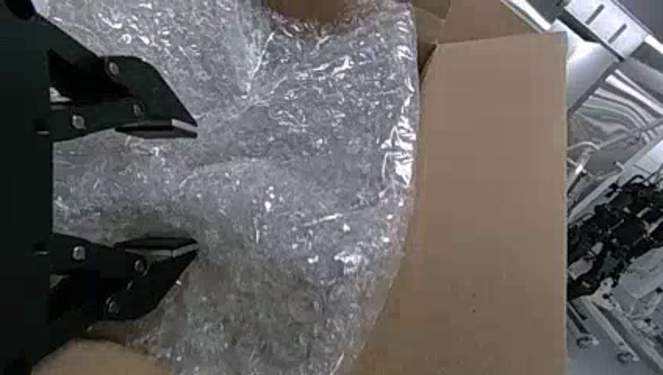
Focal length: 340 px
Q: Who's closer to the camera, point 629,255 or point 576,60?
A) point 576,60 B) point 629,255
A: B) point 629,255
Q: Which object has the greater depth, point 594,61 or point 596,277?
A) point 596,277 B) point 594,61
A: B) point 594,61
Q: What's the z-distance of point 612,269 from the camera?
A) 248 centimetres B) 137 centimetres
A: A) 248 centimetres
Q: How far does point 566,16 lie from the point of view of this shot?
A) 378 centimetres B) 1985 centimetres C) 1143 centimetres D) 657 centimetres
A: A) 378 centimetres
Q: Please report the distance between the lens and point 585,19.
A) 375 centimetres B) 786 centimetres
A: A) 375 centimetres
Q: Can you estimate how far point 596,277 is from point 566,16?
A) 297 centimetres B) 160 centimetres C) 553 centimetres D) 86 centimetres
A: A) 297 centimetres
